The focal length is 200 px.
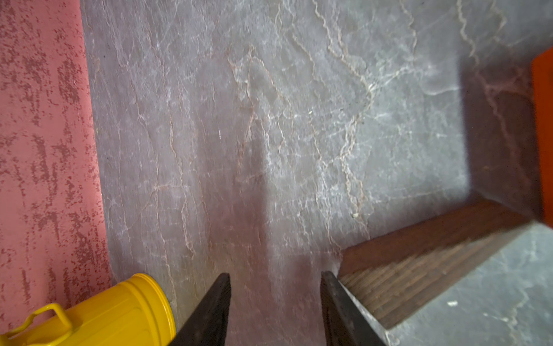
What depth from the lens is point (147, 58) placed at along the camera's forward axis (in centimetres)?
18.3

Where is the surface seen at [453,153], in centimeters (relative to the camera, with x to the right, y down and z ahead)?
(7.8, -0.8, 8.6)

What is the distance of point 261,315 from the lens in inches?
5.75

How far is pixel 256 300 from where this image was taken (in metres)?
0.147

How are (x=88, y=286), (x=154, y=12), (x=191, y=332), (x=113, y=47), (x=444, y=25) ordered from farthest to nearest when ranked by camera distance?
(x=88, y=286) → (x=113, y=47) → (x=154, y=12) → (x=444, y=25) → (x=191, y=332)

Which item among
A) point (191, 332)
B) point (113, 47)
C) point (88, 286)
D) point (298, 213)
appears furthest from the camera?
point (88, 286)

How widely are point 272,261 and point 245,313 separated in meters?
0.051

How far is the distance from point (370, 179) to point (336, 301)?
57 mm

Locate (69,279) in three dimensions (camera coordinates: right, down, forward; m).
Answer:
(-0.262, 0.126, 0.248)

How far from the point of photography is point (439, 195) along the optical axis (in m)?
0.090

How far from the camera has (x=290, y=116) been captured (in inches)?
4.77

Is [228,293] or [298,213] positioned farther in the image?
[298,213]

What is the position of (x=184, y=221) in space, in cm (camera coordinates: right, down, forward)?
(-8.3, 4.1, 17.8)

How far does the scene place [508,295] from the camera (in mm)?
82

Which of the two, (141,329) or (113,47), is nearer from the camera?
(141,329)

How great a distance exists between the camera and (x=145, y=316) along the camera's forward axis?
0.184 metres

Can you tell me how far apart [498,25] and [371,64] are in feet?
0.147

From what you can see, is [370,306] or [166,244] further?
[166,244]

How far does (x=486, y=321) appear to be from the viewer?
8.6 cm

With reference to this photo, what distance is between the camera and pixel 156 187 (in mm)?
194

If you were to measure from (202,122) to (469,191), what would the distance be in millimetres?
166

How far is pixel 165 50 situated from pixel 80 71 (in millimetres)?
188

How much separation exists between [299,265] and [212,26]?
0.555ft
